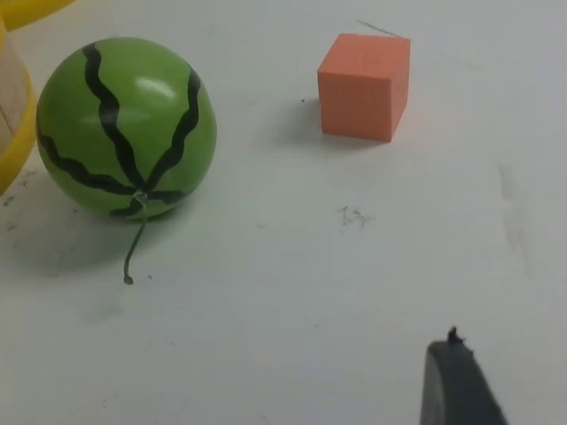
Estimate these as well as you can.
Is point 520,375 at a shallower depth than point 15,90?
Yes.

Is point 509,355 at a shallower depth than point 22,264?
Yes.

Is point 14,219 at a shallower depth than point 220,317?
No.

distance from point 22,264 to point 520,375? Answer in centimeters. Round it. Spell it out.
Twenty-one centimetres.

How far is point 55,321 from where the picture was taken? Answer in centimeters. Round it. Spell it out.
Twenty-nine centimetres.

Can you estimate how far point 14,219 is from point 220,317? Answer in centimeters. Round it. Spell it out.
Twelve centimetres.

